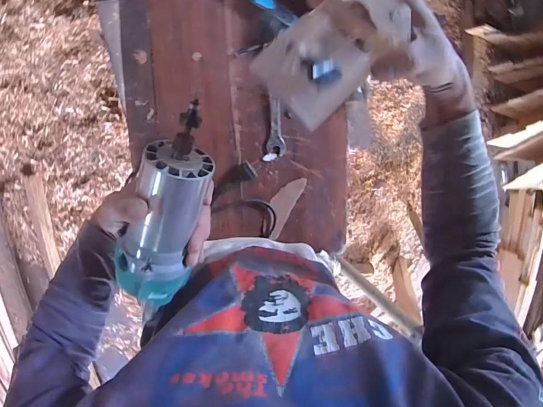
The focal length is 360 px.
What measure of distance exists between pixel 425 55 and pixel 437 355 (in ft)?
0.88

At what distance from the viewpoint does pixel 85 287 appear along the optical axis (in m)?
0.37

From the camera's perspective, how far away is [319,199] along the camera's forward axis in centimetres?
69.4

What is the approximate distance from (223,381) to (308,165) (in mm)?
476

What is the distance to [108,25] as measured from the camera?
560mm

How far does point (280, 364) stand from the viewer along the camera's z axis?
0.28 m

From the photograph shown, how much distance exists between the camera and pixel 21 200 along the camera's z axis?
119.2cm

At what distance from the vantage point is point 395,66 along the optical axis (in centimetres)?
25.1

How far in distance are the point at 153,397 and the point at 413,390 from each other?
0.659 ft

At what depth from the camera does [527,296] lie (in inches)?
69.30

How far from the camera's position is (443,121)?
330 millimetres

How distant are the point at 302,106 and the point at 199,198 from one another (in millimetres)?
128

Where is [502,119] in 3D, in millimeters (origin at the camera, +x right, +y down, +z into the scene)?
(1440, -458, 1807)

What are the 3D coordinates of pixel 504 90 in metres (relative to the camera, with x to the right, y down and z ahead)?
(1.355, -0.577, 1.631)

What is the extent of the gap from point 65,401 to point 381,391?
0.26 metres

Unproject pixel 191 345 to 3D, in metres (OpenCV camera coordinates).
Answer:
(-0.070, 0.136, 0.311)

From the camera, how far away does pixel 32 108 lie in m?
1.11
